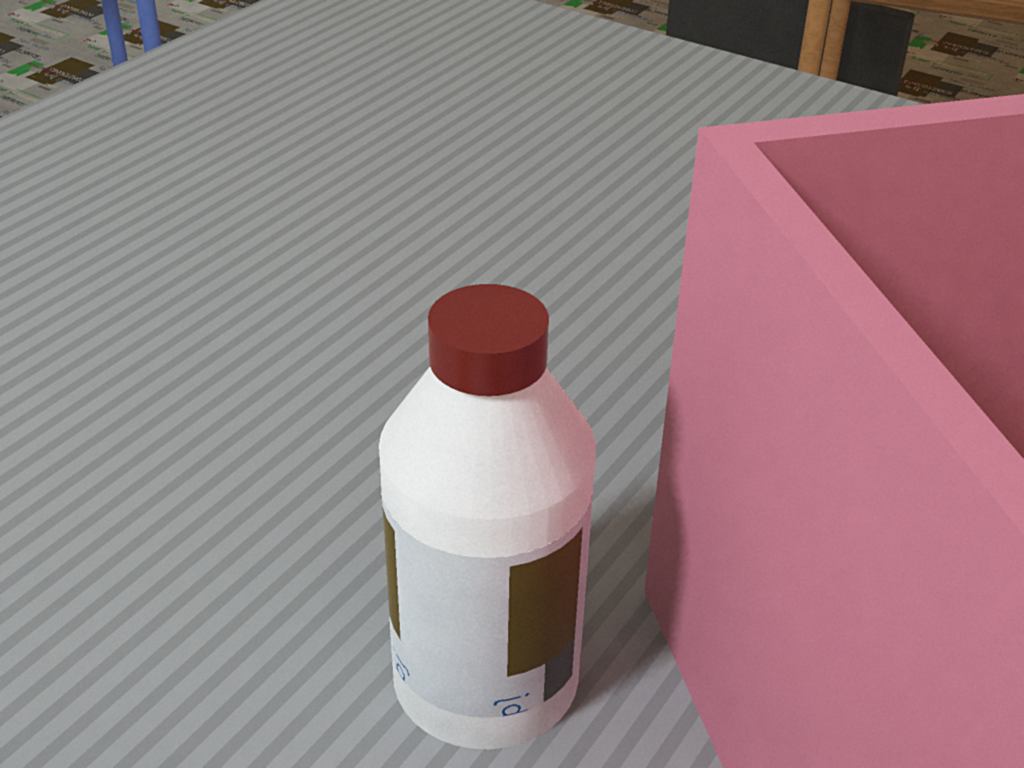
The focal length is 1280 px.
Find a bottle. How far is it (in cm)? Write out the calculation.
Pixel: (486, 526)
Opposite edges: (383, 516), (590, 516)
Apparent span = 590 - 383 = 207 px
Actual span: about 5.5 cm
Depth = focal length * actual span / apparent span = 1280 * 5.5 / 207 = 34.0 cm
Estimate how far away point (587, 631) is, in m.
0.412
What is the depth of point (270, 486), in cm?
46.3
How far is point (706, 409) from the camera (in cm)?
34.4
